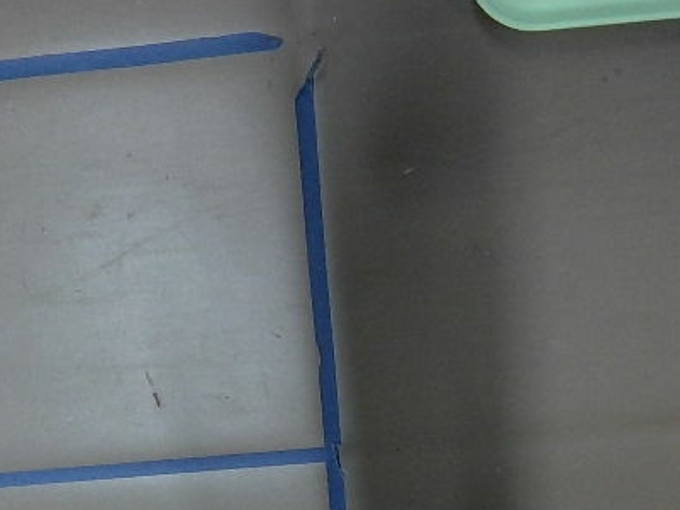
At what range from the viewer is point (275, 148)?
1.410 ft

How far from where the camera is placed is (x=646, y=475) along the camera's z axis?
48.6 centimetres

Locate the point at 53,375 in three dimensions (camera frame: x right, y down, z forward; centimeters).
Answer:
(-17.1, 7.2, 45.2)

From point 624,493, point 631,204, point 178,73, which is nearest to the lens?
point 178,73

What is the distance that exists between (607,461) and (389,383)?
0.142 metres

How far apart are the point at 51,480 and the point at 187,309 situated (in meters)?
0.143

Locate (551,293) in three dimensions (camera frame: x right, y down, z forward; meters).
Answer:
(0.119, 0.023, 0.457)

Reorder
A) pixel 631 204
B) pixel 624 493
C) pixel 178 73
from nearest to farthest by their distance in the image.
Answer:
pixel 178 73 < pixel 631 204 < pixel 624 493

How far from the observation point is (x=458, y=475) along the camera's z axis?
0.480m

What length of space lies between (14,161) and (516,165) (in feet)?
0.902

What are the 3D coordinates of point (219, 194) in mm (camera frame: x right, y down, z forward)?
(-67, -34, 433)

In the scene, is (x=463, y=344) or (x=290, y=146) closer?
(x=290, y=146)

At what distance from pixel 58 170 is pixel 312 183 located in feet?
0.462

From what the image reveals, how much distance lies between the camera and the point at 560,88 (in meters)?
0.432

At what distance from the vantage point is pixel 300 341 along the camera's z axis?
455 millimetres

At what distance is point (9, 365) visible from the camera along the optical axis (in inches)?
17.70

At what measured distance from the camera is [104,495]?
1.550 ft

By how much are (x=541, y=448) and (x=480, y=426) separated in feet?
0.131

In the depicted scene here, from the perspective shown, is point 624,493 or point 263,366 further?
point 624,493

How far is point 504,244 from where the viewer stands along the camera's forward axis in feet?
1.473

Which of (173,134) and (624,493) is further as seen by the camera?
(624,493)

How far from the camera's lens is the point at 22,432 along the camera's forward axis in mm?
460

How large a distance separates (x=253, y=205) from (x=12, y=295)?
0.493 feet
